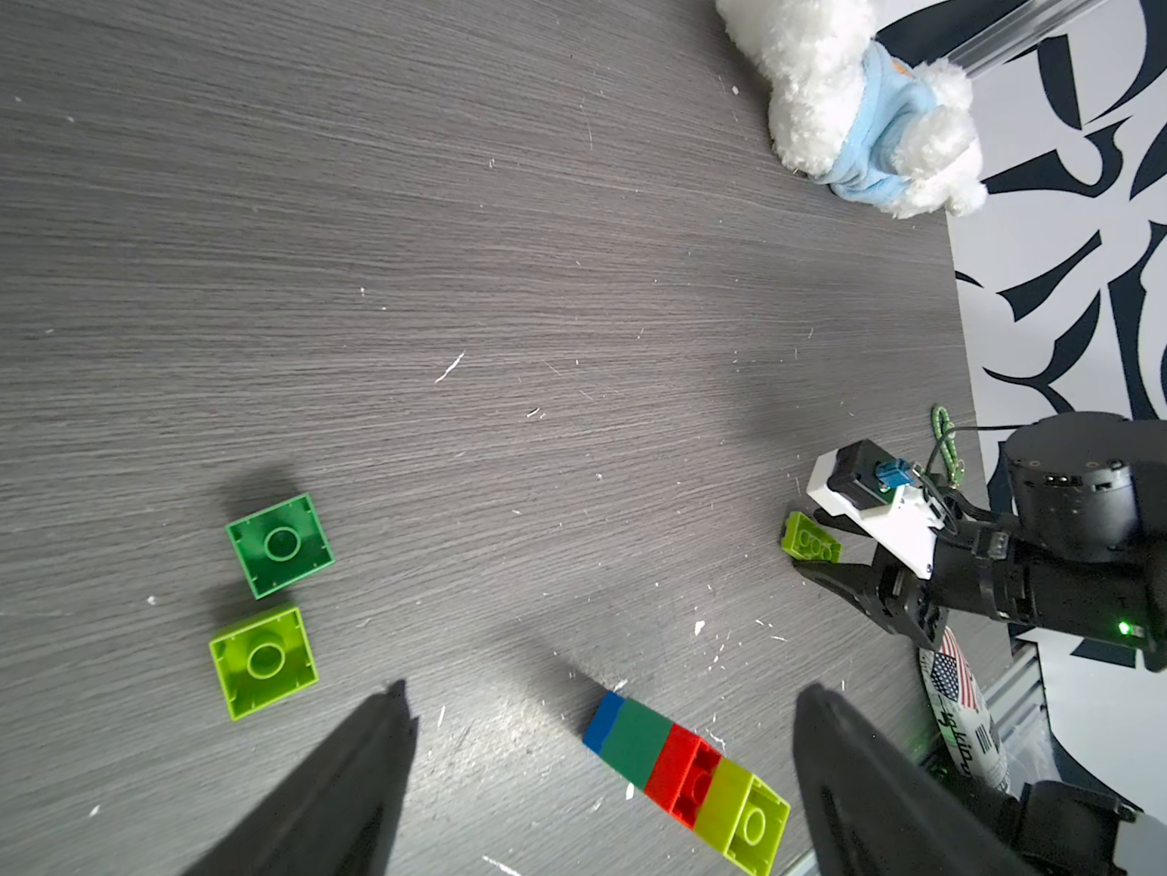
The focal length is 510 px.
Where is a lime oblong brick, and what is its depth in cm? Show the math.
Location: (743, 814)
Endpoints: (707, 792), (778, 844)
Span in the image = √((778 - 707)² + (844 - 792)²) = 88 px
True span ≈ 3.7 cm
Distance from the camera = focal length × true span / span in the image = 510 × 3.7 / 88 = 21.4 cm
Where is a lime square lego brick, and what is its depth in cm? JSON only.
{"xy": [260, 650], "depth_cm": 21.3}
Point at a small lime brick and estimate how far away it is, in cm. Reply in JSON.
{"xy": [809, 543], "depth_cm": 42.2}
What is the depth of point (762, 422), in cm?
42.1
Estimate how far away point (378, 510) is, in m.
0.257
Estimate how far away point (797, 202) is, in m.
0.479
